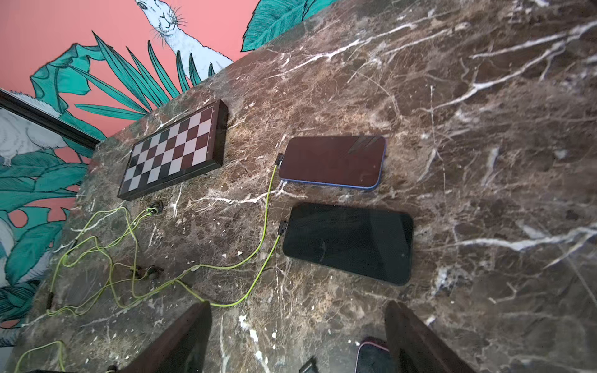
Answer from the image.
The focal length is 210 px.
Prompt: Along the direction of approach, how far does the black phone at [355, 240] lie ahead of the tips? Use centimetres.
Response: Estimated 13 cm.

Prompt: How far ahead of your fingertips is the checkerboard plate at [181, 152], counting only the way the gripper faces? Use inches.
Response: Something like 14 in.

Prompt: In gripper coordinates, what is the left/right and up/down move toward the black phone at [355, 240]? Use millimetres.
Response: It's 66 mm right and 64 mm down.

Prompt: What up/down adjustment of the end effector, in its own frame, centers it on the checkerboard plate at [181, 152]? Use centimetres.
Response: The gripper should go 3 cm down.

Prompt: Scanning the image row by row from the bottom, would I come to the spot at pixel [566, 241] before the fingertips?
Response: No.

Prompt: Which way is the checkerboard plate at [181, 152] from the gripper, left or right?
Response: Left, that's it.

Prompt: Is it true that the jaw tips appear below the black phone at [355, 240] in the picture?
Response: Yes.

